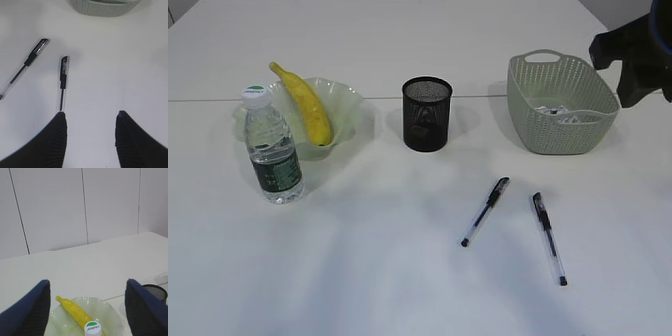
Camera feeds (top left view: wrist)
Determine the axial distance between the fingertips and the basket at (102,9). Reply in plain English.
Depth-wise, along the approach, the basket at (102,9) lies in front of the fingers by 257 millimeters.
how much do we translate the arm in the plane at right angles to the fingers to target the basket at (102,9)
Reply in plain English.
Along its own axes, the gripper should go toward the basket at (102,9) by 28 millimeters to the right and 56 millimeters up.
